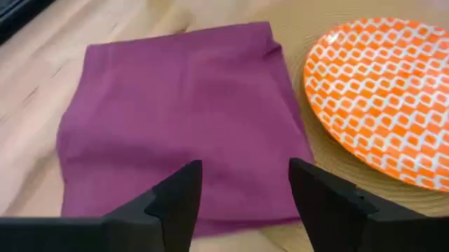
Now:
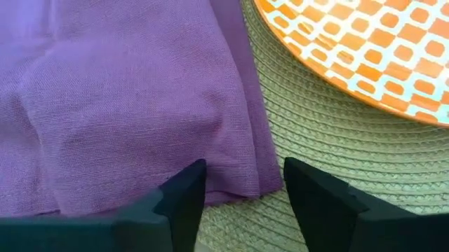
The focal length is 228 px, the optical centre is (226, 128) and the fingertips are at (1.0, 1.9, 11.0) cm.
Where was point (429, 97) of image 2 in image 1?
[411, 169]
